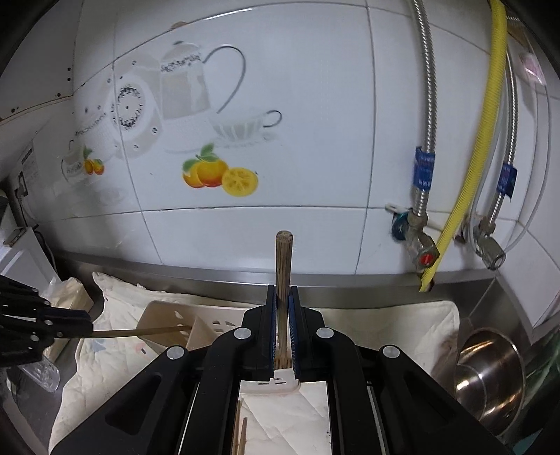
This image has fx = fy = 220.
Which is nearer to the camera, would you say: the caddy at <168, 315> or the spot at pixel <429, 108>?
The spot at pixel <429, 108>, it seems.
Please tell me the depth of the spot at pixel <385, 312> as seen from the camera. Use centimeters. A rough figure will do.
Around 30 centimeters.
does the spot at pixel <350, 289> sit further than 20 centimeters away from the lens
Yes
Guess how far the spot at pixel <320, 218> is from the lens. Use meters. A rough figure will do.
I'd say 0.27 meters.
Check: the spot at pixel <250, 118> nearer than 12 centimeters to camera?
No
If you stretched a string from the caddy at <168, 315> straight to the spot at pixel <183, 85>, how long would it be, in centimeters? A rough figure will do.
I get 29 centimeters.
